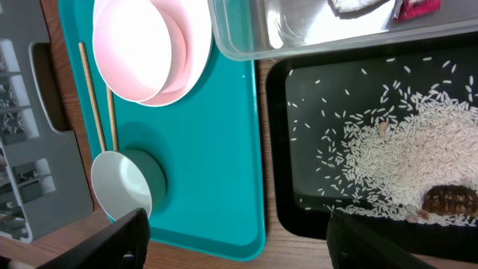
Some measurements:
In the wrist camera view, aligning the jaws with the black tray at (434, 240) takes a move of 18.7 cm to the right and 11.6 cm down.
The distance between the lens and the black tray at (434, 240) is 22.8 cm.
